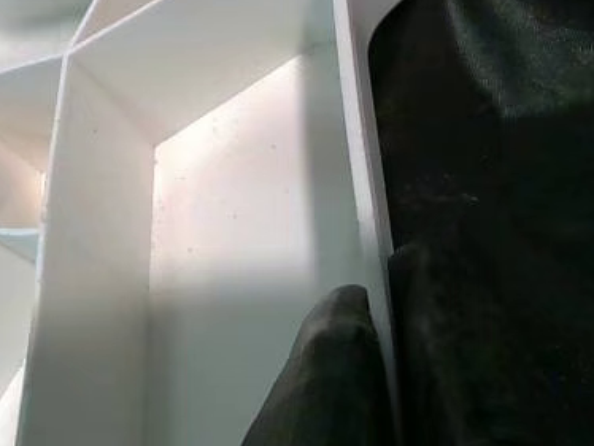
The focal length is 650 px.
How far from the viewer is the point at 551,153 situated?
0.12 metres

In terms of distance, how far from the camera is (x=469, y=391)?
0.206ft

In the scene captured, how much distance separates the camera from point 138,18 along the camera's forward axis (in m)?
0.14

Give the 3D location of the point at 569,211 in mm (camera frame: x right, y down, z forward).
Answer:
(51, -2, 119)

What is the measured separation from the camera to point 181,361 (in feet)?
0.43

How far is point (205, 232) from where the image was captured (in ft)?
0.48

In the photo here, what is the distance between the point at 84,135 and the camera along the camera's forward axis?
141 millimetres

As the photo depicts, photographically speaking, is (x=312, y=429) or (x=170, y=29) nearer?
(x=312, y=429)

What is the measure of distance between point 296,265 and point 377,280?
49mm

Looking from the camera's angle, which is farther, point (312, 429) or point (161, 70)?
point (161, 70)

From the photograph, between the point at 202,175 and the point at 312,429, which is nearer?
the point at 312,429

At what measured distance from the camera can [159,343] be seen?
136 millimetres

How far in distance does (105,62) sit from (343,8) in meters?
0.06

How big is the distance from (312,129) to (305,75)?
15mm

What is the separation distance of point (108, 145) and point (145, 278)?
0.103 ft

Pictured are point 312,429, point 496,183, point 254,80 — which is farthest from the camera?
point 254,80

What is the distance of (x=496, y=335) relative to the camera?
69mm

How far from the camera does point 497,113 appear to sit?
0.428ft

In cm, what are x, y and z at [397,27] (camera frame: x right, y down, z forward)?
(2.2, -4.3, 14.2)

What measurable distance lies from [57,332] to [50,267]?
13mm

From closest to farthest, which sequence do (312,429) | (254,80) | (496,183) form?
(312,429) → (496,183) → (254,80)

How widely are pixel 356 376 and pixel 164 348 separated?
76 millimetres

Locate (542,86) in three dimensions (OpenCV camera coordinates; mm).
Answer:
(50, -28, 130)
